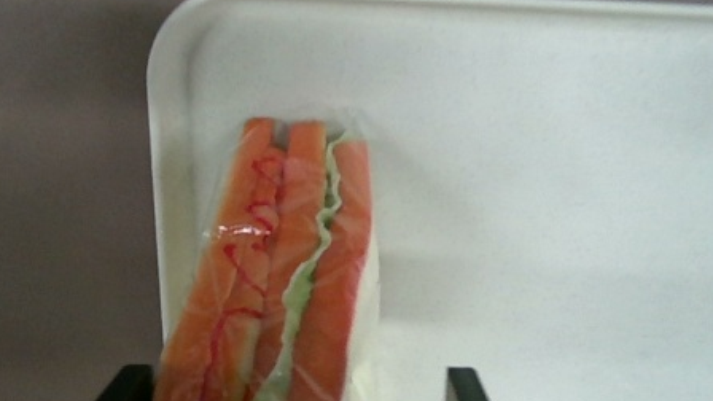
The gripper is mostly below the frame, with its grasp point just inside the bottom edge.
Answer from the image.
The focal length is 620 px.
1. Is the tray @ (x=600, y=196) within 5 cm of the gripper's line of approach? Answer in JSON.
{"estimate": false}
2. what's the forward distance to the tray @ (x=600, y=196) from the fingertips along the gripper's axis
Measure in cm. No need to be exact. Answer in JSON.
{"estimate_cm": 7}
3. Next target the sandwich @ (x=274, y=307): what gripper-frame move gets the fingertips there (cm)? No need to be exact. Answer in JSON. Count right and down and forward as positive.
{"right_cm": -1, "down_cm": -2, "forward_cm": 0}
